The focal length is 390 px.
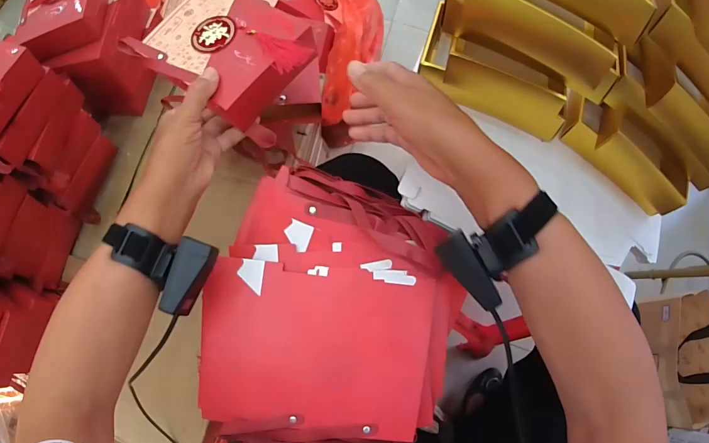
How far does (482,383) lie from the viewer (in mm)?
768

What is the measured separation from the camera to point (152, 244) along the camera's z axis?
0.296 meters

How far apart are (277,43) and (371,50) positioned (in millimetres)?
478

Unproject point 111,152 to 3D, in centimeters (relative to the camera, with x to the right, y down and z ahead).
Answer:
(-41.9, -13.5, 58.0)

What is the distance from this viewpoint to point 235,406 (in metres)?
0.343

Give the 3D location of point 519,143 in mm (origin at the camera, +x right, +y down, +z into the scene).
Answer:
(193, -93, 414)

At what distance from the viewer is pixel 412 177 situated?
39.7cm

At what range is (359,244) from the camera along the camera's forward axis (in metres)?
0.387

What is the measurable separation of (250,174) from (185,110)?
0.240 m

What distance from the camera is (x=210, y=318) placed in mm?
371

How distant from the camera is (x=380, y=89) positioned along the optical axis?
0.302m

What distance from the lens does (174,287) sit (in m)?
0.300

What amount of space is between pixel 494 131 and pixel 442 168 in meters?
0.165

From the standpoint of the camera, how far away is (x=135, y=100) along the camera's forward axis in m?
0.588

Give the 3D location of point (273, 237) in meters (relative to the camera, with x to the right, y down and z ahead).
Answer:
(-0.082, 0.016, 0.387)
